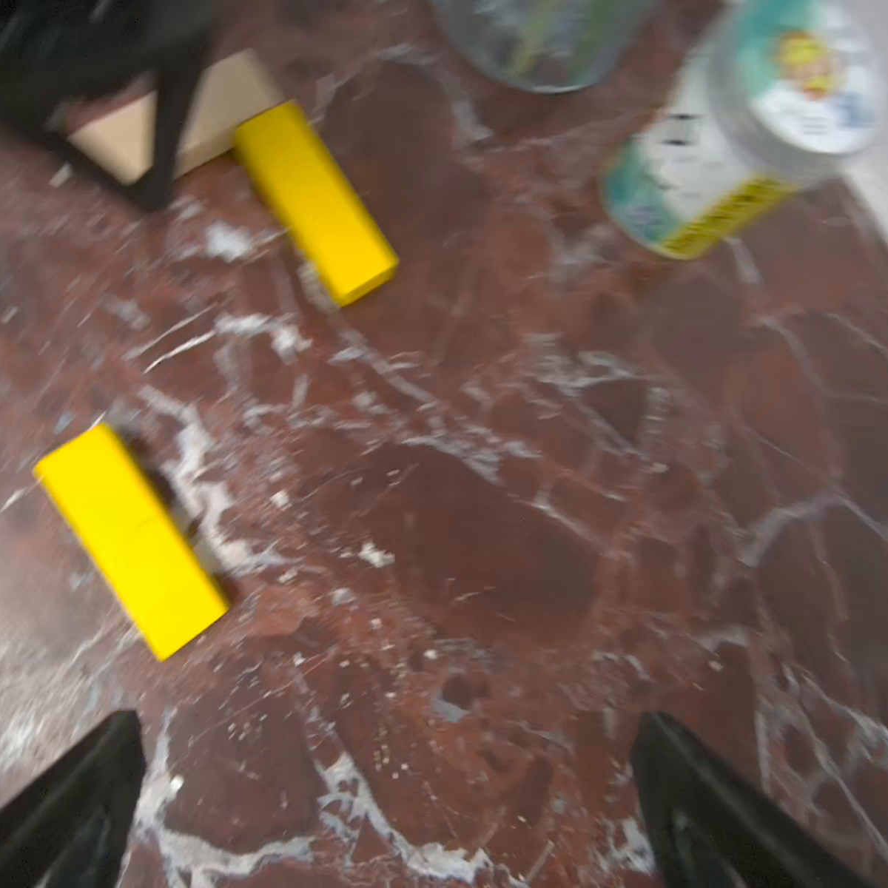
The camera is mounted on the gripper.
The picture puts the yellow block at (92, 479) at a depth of 205 millimetres.
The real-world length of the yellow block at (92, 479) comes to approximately 90 millimetres.
